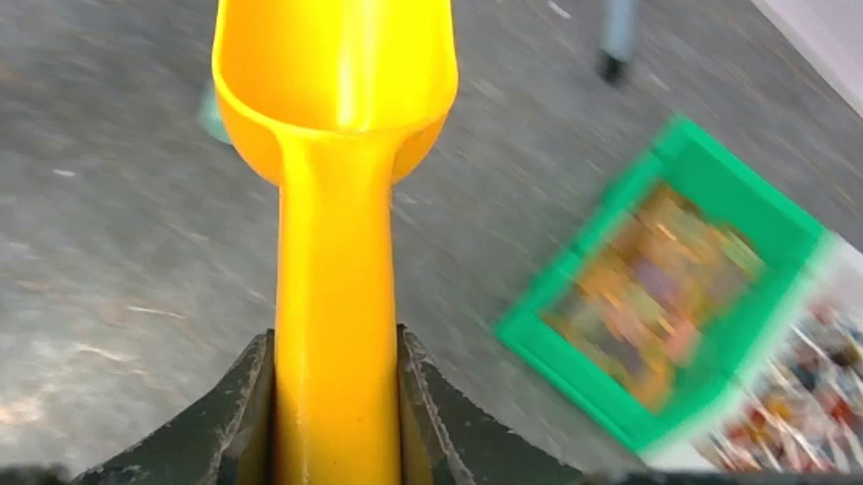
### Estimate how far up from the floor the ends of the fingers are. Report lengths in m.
0.300 metres

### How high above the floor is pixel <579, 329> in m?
0.022 metres

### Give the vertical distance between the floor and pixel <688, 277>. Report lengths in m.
0.028 metres

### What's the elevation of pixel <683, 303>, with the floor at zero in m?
0.026 metres

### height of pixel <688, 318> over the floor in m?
0.025 metres

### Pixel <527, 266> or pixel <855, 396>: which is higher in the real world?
pixel <855, 396>

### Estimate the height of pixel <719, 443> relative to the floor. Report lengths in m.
0.028 metres

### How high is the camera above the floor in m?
0.448 metres

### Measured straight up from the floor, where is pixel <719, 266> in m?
0.032 metres

